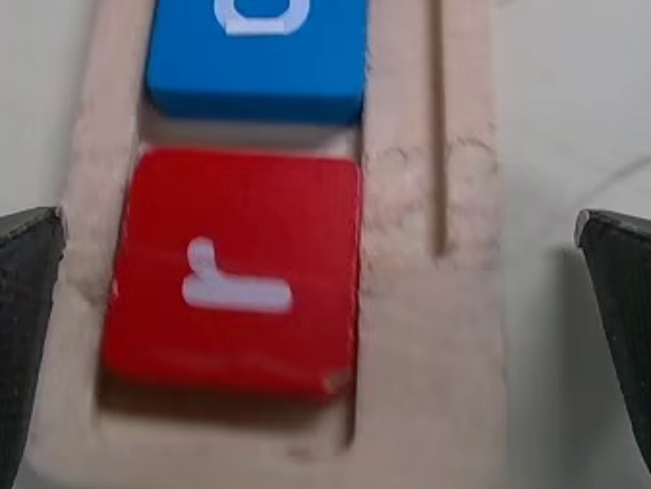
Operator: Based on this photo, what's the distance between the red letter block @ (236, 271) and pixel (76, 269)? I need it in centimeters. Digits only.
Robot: 2.2
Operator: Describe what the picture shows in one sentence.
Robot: Two dark gripper fingers are spread on either side of a pale wooden holder with a red block and a blue block, each with a white marking, sitting in its groove.
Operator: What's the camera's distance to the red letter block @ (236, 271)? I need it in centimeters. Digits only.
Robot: 9.7
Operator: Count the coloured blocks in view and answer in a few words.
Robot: Two coloured blocks.
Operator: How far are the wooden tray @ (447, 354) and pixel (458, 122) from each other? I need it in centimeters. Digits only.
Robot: 3.3
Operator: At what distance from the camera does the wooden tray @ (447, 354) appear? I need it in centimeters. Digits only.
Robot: 9.9
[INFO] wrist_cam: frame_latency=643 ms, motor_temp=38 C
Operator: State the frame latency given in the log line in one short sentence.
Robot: The frame latency is 643 ms.
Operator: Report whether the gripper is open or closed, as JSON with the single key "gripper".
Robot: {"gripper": "open"}
